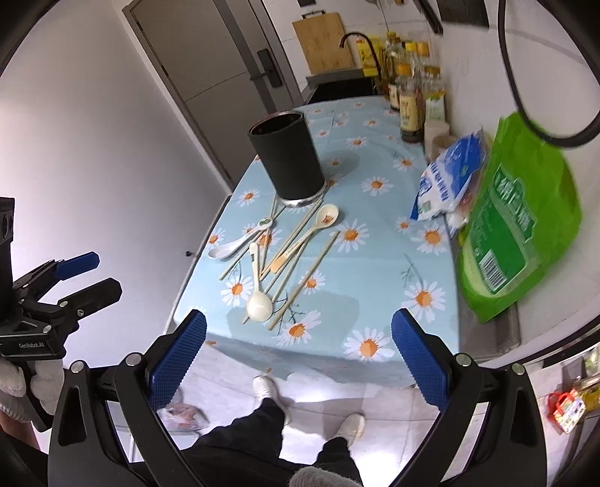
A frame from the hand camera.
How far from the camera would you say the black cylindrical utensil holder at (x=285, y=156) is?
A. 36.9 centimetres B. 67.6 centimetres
A
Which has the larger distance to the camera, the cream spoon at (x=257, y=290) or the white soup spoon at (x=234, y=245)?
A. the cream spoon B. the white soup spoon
B
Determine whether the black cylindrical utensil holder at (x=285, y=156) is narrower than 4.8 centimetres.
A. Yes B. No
B
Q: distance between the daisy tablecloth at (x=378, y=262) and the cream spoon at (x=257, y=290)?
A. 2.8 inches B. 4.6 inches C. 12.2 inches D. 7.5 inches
D
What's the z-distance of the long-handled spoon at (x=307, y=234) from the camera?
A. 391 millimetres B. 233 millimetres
A
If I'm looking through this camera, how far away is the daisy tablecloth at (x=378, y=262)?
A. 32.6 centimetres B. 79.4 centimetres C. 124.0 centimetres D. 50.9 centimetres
A
